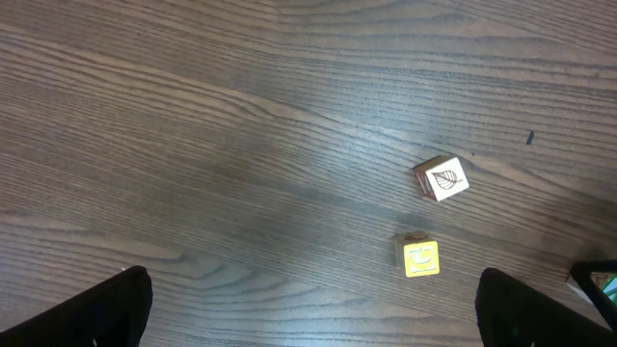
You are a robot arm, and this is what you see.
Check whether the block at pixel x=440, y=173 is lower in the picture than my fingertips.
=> no
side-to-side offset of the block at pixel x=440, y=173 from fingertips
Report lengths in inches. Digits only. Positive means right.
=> +4.4
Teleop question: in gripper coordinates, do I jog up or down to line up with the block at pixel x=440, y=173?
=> down
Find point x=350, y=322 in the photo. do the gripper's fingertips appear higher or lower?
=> higher
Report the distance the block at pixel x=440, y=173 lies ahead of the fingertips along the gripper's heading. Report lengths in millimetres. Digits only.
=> 169
